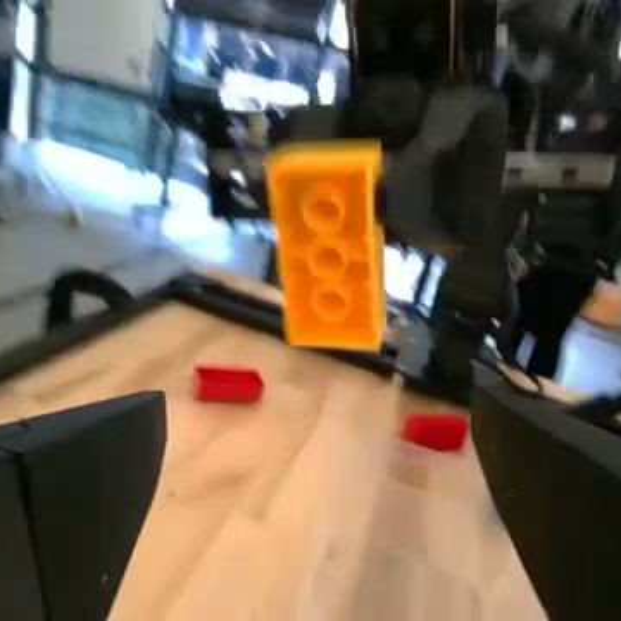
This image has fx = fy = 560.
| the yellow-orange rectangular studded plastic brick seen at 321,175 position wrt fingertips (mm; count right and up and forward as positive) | [+6, +37, +80] |
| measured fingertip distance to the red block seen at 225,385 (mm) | 428 |
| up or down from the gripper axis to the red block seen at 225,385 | down |
